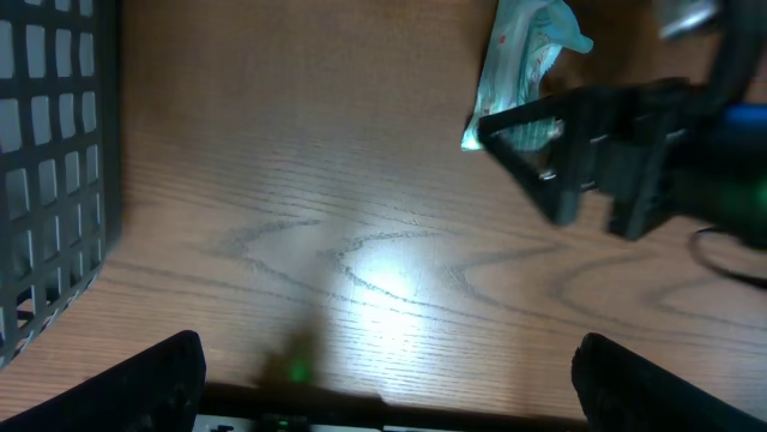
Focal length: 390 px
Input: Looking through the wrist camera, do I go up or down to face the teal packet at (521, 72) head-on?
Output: up
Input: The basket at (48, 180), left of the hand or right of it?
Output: left
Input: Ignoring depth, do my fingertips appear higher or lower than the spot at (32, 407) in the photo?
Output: higher
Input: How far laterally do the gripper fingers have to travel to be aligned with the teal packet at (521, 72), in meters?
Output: right: 0.090
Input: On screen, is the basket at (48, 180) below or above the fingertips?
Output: above
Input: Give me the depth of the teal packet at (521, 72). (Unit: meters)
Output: 0.259
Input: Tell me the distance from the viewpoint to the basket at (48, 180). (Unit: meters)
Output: 0.228
